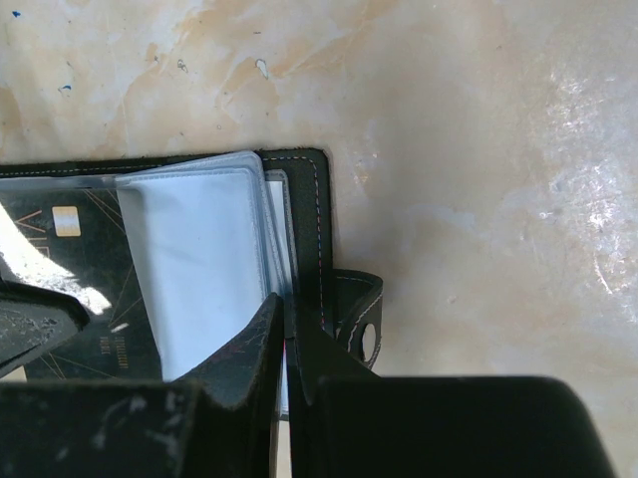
pixel <432, 226> camera depth - 13.7 centimetres
pixel <76, 219> distance to camera - 16.7 centimetres
Distance (pixel <386, 59>, pixel <76, 219>) - 13.1 centimetres
pixel <549, 289> → pixel <456, 47> length - 7.6 centimetres
range to pixel <386, 59> - 12.8 centimetres
